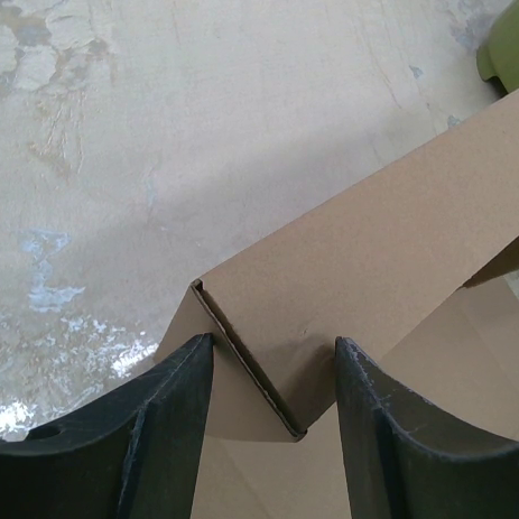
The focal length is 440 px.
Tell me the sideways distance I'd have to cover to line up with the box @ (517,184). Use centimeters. 11.6 cm to the right.
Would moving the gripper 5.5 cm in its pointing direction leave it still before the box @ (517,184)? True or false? True.
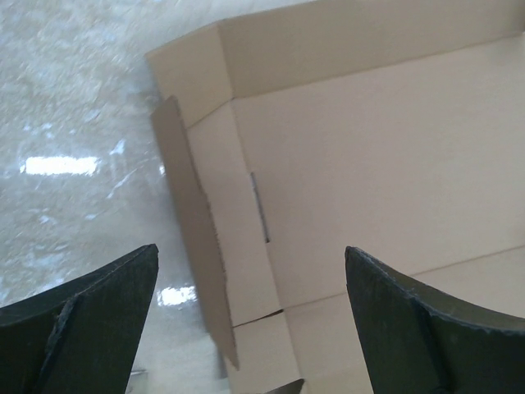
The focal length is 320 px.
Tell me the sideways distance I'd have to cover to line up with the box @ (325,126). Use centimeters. 5.9 cm to the right.
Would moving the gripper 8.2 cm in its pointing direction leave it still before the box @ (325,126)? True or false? True.
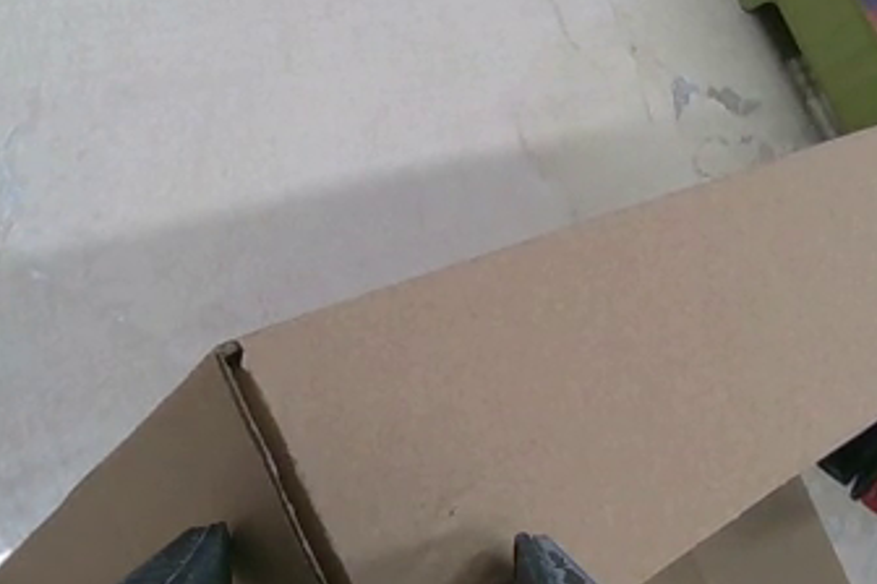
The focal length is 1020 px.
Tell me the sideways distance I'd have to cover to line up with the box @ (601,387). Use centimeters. 3.8 cm to the right.
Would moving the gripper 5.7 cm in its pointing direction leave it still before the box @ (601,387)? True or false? False.
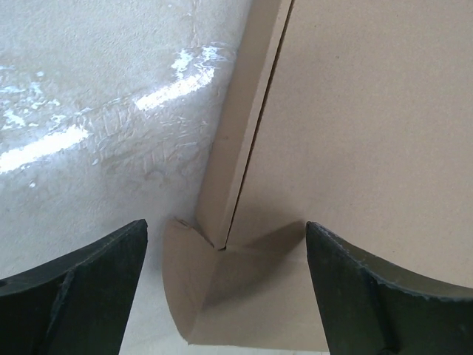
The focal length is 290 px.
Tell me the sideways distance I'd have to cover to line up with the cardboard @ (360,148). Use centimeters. 7.3 cm to the right.
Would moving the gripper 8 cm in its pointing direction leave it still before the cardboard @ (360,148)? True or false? False.
